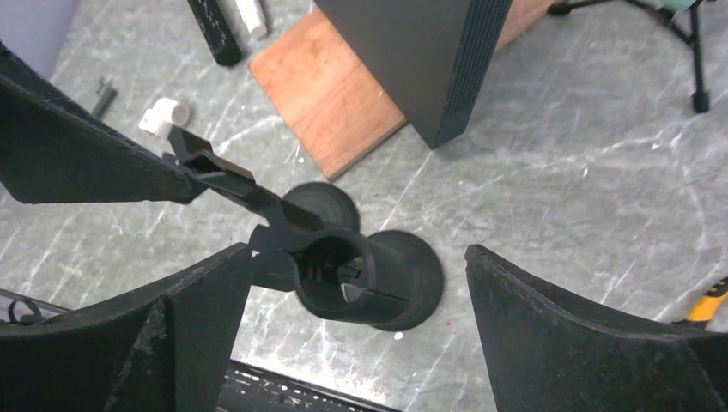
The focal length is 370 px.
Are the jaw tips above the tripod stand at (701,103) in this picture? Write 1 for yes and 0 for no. 0
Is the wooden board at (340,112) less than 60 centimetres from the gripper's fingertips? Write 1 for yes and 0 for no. 1
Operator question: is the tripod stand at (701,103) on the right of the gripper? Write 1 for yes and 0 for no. 1
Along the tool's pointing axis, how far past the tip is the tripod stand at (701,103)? 235 millimetres
